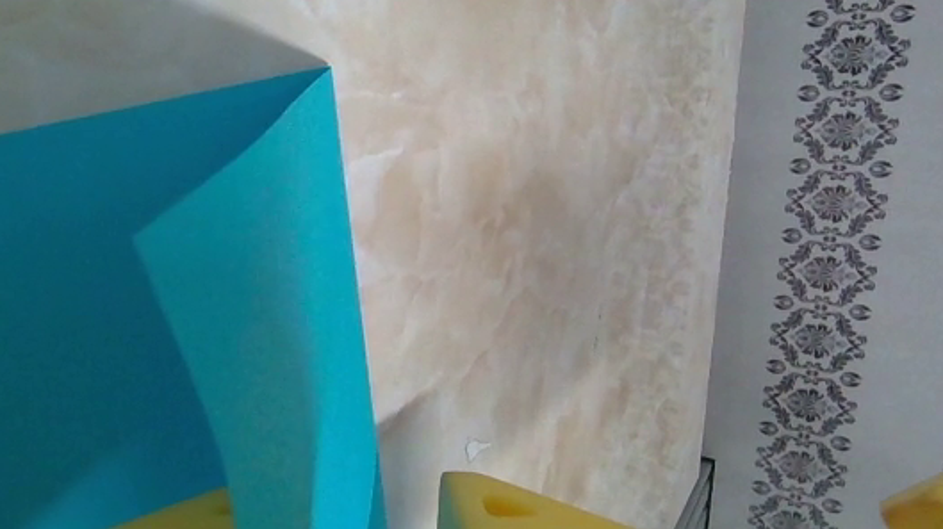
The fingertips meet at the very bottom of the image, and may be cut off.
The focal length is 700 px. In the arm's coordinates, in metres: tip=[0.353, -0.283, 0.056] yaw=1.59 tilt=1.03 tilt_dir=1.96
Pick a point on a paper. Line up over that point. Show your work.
Paper: at (16, 289)
Where the gripper would land: (187, 442)
Gap right in the image ≈ -0.026 m
Gap up in the image ≈ 0.030 m
Image right, in the arm's axes = (cos(yaw), sin(yaw)) = (cos(1.59), sin(1.59)) = (-0.019, 1.000)
Image up, in the arm's axes = (-sin(yaw), cos(yaw)) = (-1.000, -0.019)
Move = gap right × image right + gap up × image up = -0.026 × (-0.019, 1.000) + 0.030 × (-1.000, -0.019) = (-0.030, -0.027) m
Target = tip + move = (0.353, -0.283) + (-0.030, -0.027) = (0.323, -0.310) m
Length of the move = √((-0.030)² + (-0.027)²) = 0.040 m
Lined up before moving (within 0.02 m)? 0.040 ≥ 0.02, so no
